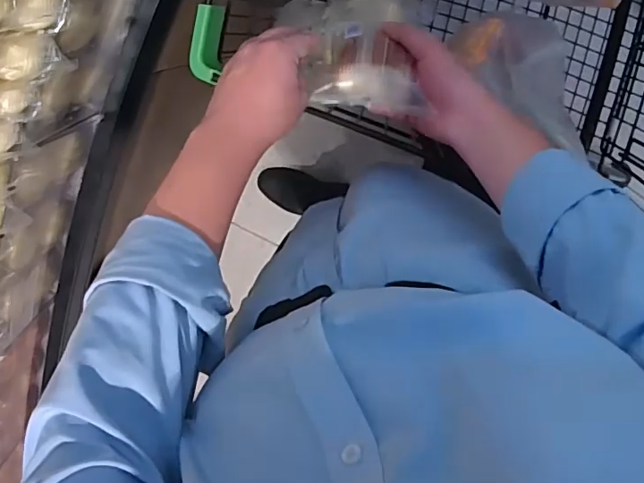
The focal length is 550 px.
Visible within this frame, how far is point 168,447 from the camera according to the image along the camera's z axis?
0.315 m

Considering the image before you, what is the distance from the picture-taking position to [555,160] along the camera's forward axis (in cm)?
39.4

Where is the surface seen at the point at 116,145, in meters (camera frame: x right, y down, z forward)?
(-0.278, -0.137, 0.710)

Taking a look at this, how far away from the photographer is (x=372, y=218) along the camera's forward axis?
462 millimetres

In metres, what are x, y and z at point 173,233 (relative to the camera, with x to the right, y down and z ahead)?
(-0.099, -0.007, 0.362)

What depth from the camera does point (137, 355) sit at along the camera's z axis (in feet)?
1.035

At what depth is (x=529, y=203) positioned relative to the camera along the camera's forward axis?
1.321ft

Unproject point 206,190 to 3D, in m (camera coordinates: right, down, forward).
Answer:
(-0.082, -0.038, 0.391)

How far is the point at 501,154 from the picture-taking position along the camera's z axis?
447 mm

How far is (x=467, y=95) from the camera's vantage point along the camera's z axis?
0.472 m

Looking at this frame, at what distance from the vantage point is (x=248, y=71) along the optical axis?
450 millimetres

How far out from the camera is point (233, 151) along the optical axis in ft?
1.357
